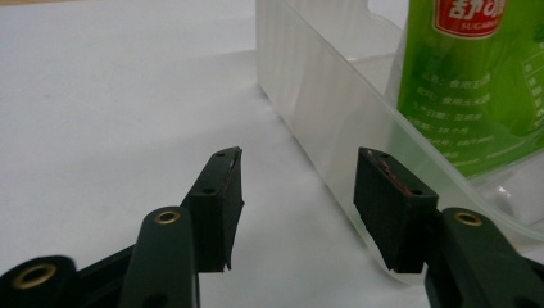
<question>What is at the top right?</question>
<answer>It's a green package with white printing and a red label.</answer>
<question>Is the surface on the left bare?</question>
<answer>Yes, the pale surface there has nothing resting on it.</answer>
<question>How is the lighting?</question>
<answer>Soft and slightly dim.</answer>
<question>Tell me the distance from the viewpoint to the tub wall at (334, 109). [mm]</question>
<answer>Around 161 mm.</answer>
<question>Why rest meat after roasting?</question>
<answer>Resting lets the juices settle so less runs out when the meat is cut.</answer>
